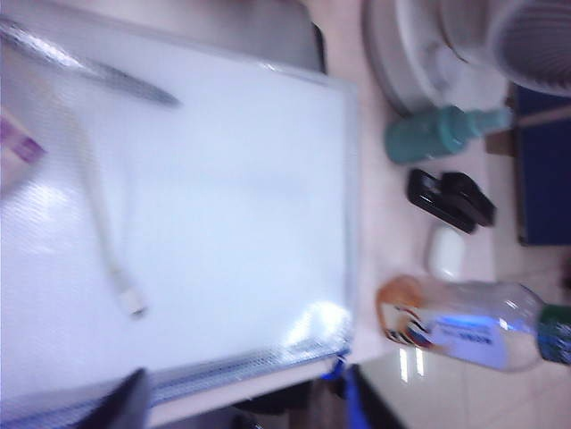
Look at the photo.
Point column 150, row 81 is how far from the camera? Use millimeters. 266 millimeters
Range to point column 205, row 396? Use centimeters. 30 centimeters
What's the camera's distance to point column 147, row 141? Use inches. 10 inches
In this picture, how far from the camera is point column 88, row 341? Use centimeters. 24 centimeters
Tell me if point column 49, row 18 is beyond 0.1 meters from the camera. Yes
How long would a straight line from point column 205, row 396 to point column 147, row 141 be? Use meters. 0.19 meters
